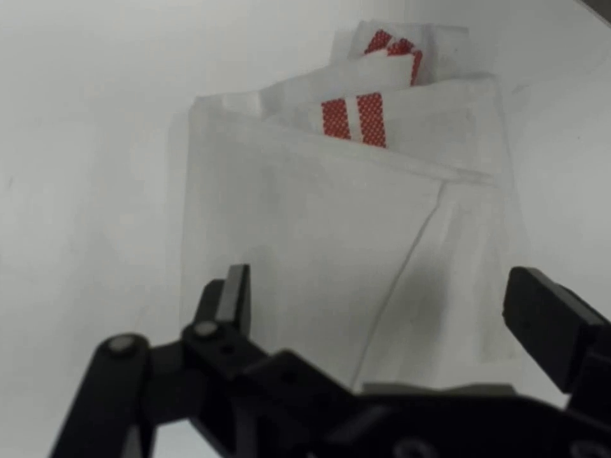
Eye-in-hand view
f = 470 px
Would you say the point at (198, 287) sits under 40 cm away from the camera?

Yes

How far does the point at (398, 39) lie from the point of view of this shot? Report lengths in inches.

The depth is 8.7 in.

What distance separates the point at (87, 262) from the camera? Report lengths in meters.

Around 0.248 m.

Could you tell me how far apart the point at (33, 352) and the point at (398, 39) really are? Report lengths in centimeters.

It's about 25.4 cm.

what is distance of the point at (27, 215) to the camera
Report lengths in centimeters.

Looks like 24.8 cm.

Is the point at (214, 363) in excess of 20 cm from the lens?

No

